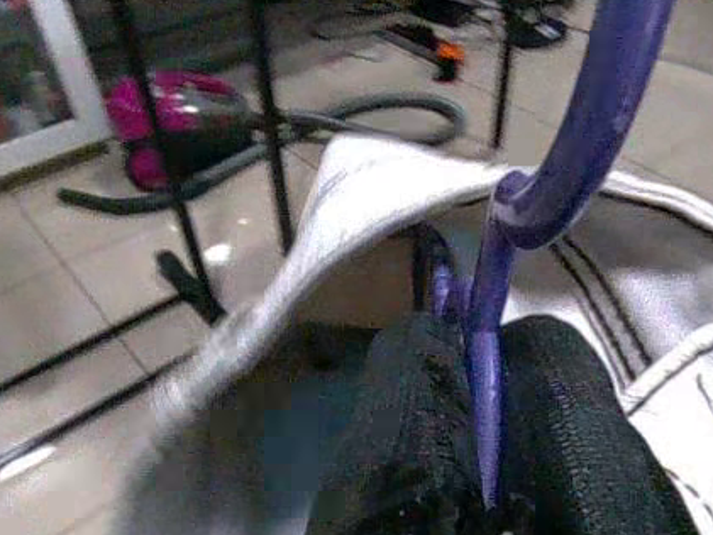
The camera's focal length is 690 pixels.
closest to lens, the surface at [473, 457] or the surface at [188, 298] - the surface at [473, 457]
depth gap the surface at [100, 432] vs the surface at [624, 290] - 85.9 cm
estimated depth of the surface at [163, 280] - 117.7 cm
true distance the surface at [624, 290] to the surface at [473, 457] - 6.2 cm
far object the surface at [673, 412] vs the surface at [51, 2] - the surface at [51, 2]
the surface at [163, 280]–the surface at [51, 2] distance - 53.2 cm
